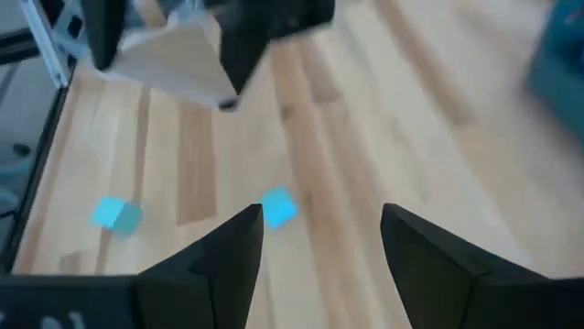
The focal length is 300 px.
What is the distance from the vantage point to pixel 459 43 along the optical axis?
39.0 cm

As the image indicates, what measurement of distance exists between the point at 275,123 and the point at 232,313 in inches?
12.24

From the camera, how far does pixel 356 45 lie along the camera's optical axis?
42.1 cm

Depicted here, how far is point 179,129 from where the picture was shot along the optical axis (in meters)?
0.394

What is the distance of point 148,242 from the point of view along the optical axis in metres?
0.315

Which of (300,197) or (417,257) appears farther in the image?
(300,197)

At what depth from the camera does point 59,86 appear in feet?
1.588

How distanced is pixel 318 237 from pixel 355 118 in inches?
5.94

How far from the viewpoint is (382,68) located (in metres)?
0.390

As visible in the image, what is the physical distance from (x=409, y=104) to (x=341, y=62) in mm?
115

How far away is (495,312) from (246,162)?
310 mm

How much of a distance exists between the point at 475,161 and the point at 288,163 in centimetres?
19.5

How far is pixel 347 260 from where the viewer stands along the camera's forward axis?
0.270m

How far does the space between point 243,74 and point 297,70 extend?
0.249 m

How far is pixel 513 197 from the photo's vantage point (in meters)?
0.272

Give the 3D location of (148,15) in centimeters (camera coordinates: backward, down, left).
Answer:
(-49.4, -24.9, 23.8)

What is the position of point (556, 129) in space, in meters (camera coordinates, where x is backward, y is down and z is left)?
(-0.300, -0.036, -0.276)

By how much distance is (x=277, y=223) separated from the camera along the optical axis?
296 mm

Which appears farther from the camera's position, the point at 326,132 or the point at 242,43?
the point at 326,132

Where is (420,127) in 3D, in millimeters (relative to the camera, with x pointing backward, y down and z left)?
(-330, -41, -145)

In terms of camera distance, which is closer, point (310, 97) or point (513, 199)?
point (513, 199)

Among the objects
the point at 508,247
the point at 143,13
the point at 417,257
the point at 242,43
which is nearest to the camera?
the point at 417,257

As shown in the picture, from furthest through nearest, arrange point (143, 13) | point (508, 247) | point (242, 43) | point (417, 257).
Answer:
point (143, 13) > point (508, 247) > point (242, 43) > point (417, 257)
